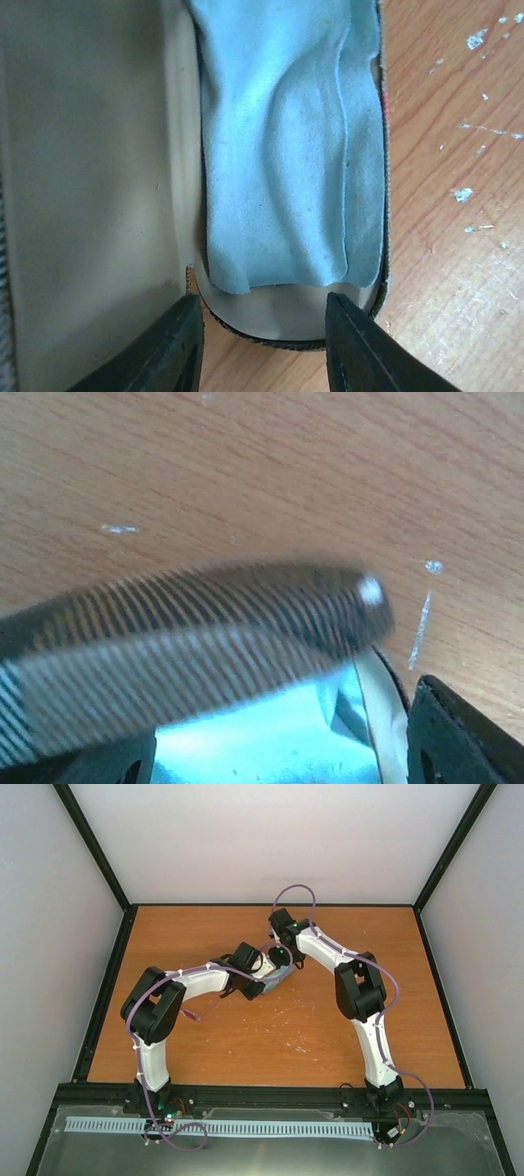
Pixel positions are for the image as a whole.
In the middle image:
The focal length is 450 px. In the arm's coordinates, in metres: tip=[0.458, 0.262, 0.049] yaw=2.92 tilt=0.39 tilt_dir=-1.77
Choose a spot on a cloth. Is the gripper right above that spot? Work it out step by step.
Cloth: at (264, 757)
Where the gripper would land: (282, 638)
Offset right in the picture: about -0.005 m
Offset up in the picture: about -0.035 m
Picture right, in the arm's axes = (cos(yaw), sin(yaw)) = (cos(2.92), sin(2.92)) = (-0.976, 0.220)
Picture up, in the arm's axes = (-sin(yaw), cos(yaw)) = (-0.220, -0.976)
Move = offset right * picture right + offset up * picture up = -0.005 * (-0.976, 0.220) + (-0.035) * (-0.220, -0.976) = (0.013, 0.033) m
New position = tip + move = (0.458, 0.262) + (0.013, 0.033) = (0.471, 0.295) m
Length of the move = sqrt(0.013^2 + 0.033^2) = 0.035 m
Lined up (within 0.02 m)? 0.035 >= 0.02, so no
